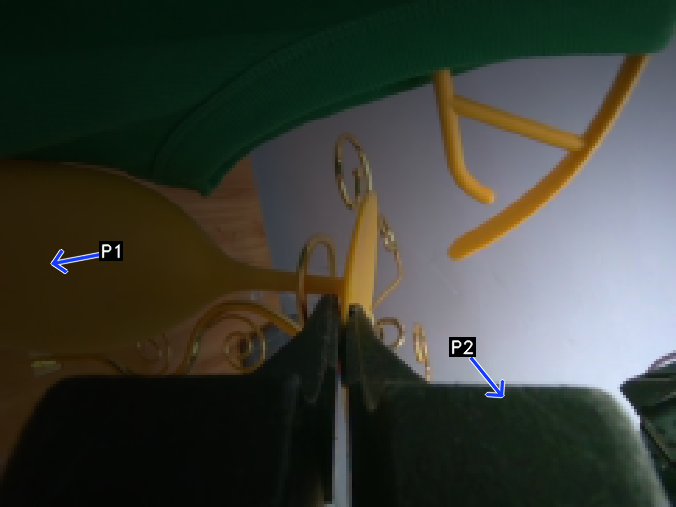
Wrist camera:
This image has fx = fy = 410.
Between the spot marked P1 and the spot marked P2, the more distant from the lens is the spot marked P1.
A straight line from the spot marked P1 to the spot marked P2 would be 0.156 m long.
